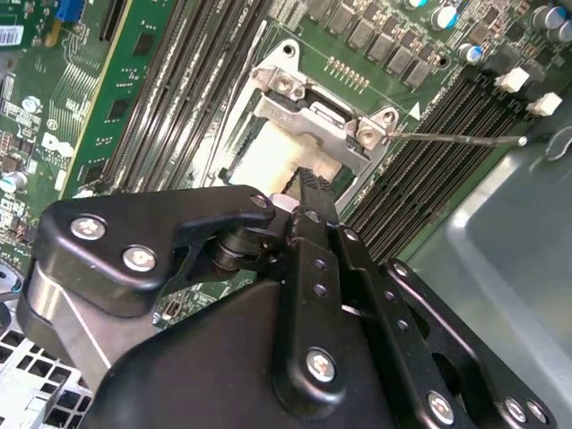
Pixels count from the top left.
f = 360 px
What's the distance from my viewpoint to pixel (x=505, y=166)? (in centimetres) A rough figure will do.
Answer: Close to 18 cm.
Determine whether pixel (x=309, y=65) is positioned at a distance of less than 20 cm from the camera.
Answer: yes
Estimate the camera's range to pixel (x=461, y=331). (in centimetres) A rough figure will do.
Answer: I'd say 10 cm.
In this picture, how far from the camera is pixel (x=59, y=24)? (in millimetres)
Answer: 144 mm or so.
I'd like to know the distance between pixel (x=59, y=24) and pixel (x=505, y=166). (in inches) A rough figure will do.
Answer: I'd say 8 in.
